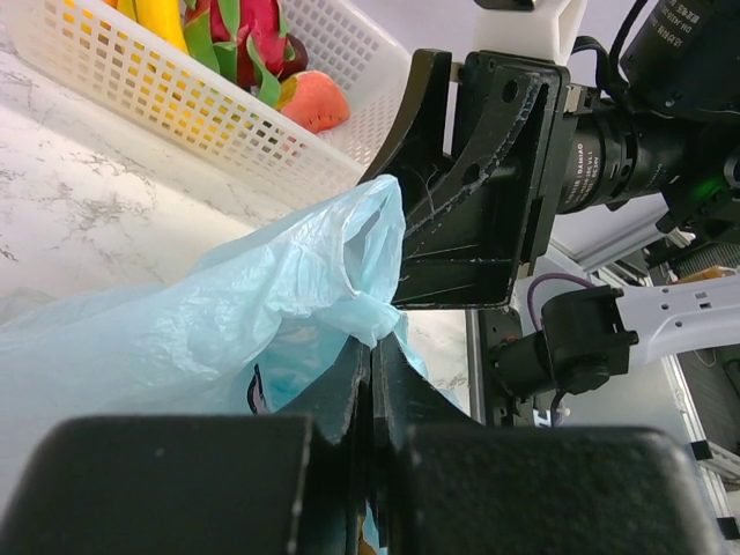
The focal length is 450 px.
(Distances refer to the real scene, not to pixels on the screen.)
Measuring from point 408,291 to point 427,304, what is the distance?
0.010 m

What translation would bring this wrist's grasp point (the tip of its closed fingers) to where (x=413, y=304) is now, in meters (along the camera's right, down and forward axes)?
(0.018, -0.007, 0.055)

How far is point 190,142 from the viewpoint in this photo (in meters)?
0.378

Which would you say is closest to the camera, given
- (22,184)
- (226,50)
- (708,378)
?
(22,184)

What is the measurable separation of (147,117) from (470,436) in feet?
1.324

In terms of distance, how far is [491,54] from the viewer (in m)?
0.192

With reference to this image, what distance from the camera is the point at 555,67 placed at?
16.5cm

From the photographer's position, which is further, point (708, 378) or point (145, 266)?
point (708, 378)

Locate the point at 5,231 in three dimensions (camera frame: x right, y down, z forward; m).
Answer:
(-0.232, -0.030, 0.280)

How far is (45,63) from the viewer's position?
1.085ft

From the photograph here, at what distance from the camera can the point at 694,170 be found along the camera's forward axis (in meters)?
0.239

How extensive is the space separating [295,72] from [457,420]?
1.555 ft

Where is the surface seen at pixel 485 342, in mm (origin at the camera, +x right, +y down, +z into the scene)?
(123, 72, 516)

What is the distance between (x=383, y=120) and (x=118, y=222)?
290 millimetres

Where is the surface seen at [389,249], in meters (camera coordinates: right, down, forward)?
(0.004, -0.009, 0.140)

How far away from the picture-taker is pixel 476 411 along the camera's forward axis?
46.7 cm

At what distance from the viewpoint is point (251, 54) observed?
0.373m

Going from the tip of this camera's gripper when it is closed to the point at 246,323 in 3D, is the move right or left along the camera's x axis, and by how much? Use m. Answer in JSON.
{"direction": "left", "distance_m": 0.035}

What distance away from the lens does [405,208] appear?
23.6 cm

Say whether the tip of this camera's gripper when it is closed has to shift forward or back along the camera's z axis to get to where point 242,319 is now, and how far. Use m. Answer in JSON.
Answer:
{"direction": "back", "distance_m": 0.019}

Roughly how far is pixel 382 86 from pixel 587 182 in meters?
0.375

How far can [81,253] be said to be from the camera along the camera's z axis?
302mm

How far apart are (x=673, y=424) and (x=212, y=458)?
909mm

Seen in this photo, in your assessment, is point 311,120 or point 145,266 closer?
point 145,266

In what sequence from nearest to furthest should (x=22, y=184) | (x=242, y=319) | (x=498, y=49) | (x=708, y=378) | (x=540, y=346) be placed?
(x=242, y=319) < (x=498, y=49) < (x=22, y=184) < (x=540, y=346) < (x=708, y=378)

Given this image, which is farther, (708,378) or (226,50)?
(708,378)

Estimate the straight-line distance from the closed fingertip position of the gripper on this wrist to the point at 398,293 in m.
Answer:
0.055
